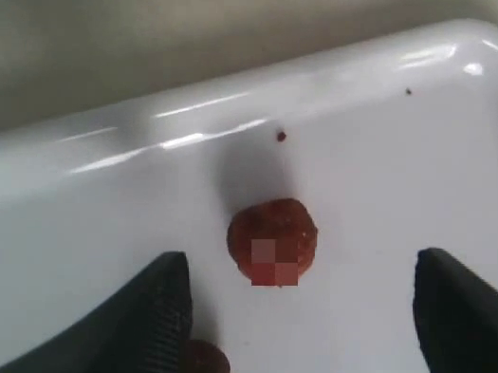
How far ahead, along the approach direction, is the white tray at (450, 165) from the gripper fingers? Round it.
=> 2 inches
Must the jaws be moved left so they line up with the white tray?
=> no
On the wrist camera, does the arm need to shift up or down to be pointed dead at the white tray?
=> up
